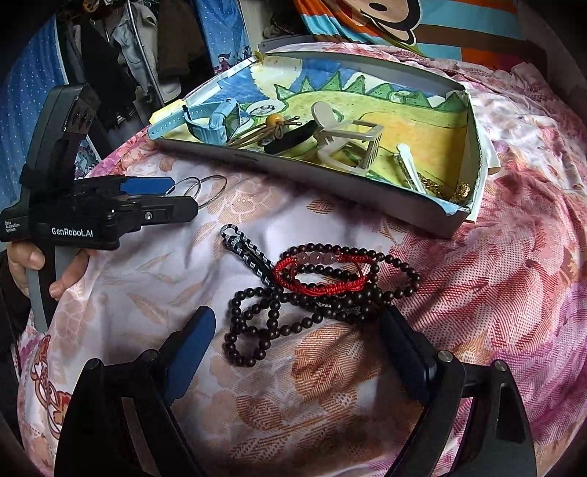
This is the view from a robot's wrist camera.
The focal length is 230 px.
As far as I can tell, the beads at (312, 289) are 4.6 in from the camera.
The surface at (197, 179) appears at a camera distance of 7.5 in.
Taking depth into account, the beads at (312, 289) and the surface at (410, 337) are 2.2 in apart.
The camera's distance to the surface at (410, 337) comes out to 3.0 in.
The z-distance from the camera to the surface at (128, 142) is 12.5 in.
